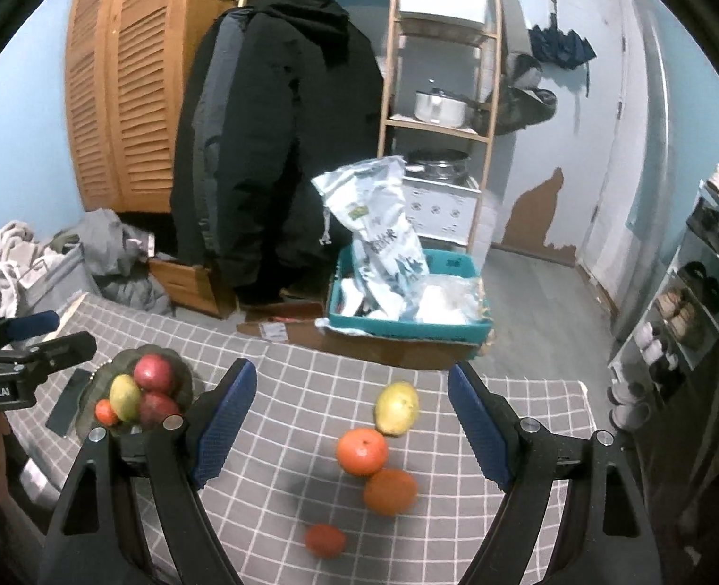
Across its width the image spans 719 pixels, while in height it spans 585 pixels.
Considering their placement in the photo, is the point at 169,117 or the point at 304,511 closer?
the point at 304,511

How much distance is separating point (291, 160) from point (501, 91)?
0.600 meters

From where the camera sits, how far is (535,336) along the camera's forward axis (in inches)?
41.37

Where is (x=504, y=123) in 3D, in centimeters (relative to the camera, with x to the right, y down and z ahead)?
(41.7, -47.8, 65.1)

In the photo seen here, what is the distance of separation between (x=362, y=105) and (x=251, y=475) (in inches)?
33.07

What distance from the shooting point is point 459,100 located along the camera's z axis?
0.625 m

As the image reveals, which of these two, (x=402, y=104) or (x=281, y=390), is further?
(x=402, y=104)

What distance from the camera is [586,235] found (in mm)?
1396

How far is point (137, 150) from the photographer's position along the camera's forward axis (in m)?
0.628

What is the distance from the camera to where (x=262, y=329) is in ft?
2.649

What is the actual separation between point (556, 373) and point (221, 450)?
1176 millimetres

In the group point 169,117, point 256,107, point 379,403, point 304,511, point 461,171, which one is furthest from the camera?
point 461,171

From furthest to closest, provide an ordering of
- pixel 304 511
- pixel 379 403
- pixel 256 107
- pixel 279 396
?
1. pixel 256 107
2. pixel 279 396
3. pixel 379 403
4. pixel 304 511

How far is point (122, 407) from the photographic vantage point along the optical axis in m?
0.296

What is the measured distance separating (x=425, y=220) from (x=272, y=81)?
524 millimetres

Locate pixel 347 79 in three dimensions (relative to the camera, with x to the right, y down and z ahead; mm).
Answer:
(-29, -569, 630)

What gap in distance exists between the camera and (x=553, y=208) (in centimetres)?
137.1

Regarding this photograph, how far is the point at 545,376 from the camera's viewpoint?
2.914ft

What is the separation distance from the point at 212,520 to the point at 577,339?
1.408m

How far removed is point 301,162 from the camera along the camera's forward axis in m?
0.582

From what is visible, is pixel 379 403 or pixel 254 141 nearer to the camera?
pixel 379 403

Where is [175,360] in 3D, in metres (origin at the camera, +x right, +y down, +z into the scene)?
(-0.290, 0.109, 0.385)

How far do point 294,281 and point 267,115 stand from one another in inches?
24.08
